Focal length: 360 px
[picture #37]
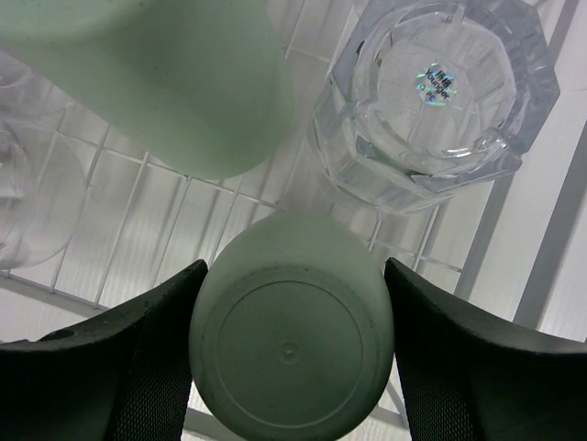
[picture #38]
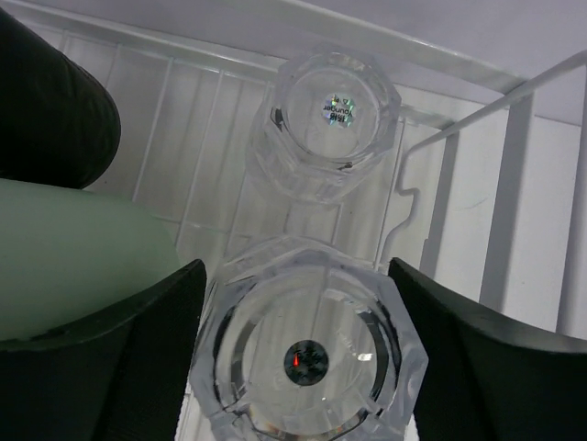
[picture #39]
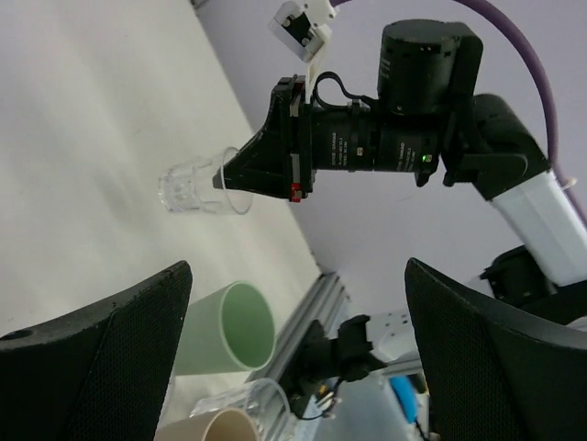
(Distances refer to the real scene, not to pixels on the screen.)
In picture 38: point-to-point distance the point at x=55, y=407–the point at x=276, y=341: 5.0 centimetres
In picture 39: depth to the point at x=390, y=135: 29.3 centimetres
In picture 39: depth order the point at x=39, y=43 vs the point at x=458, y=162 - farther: The point at x=39, y=43
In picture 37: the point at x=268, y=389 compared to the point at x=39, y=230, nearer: The point at x=268, y=389
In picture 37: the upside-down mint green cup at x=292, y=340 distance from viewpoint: 9.1 centimetres
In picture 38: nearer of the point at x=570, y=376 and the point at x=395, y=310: The point at x=570, y=376
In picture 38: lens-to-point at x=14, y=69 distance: 11.4 centimetres
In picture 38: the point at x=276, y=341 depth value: 9.6 centimetres
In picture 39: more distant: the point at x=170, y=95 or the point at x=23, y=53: The point at x=170, y=95
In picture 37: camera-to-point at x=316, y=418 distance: 9.2 centimetres
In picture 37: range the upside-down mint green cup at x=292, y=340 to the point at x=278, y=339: 0.4 centimetres
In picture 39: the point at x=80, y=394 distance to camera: 7.8 centimetres
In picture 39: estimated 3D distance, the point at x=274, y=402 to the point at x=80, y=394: 51.3 centimetres
